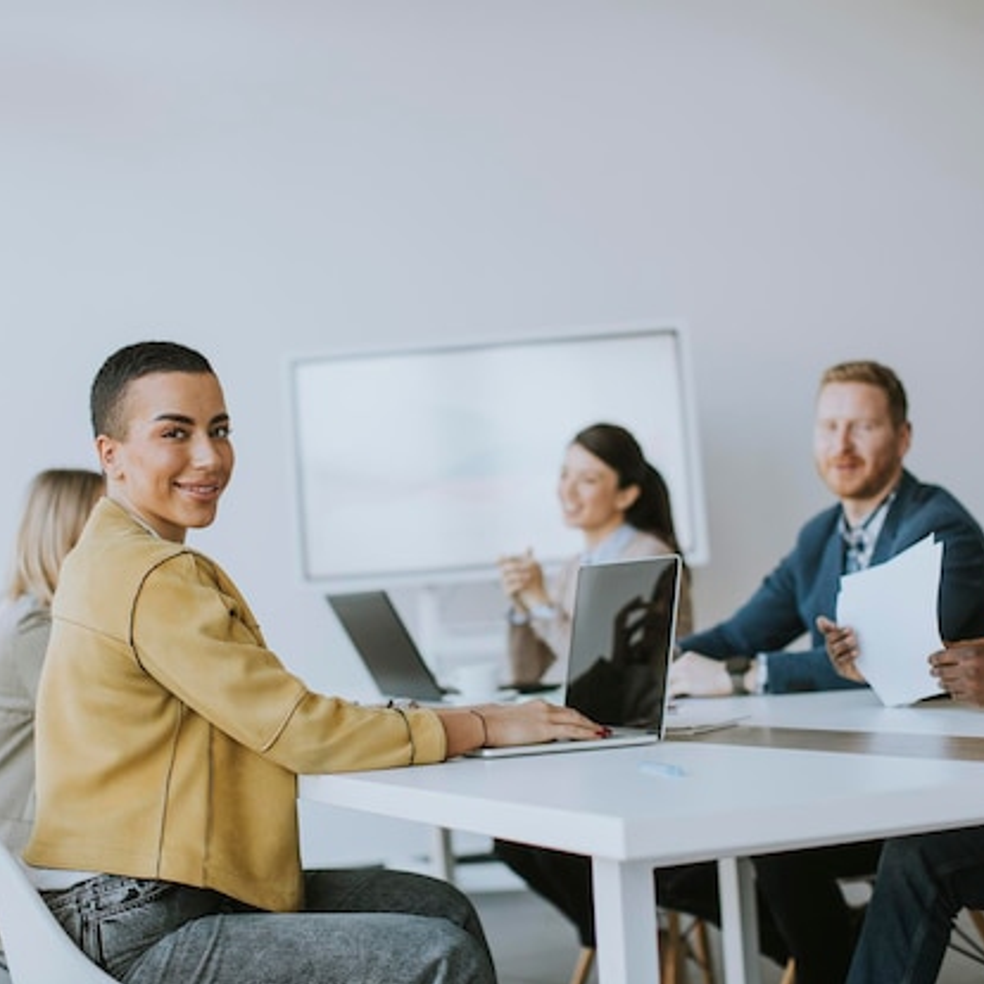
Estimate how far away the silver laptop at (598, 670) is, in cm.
238.1
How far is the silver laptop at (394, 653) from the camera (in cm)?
357.4
